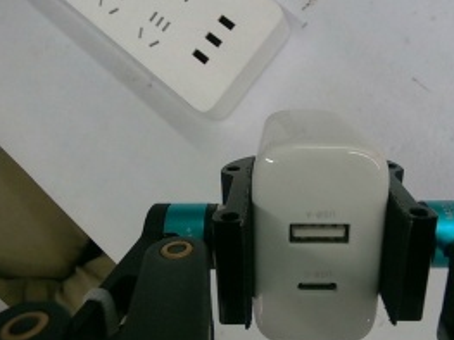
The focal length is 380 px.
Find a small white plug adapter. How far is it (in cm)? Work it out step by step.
Location: (321, 171)
Edges: (254, 227), (382, 227)
Apparent size = 382 − 254 = 128 px
Real size ≈ 2.9 cm
Depth = focal length × real size ÷ apparent size = 380 × 2.9 ÷ 128 = 8.6 cm
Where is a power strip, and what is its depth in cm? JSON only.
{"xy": [183, 14], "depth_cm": 25.3}
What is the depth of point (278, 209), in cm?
8.3
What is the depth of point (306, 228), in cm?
8.5
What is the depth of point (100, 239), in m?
0.29
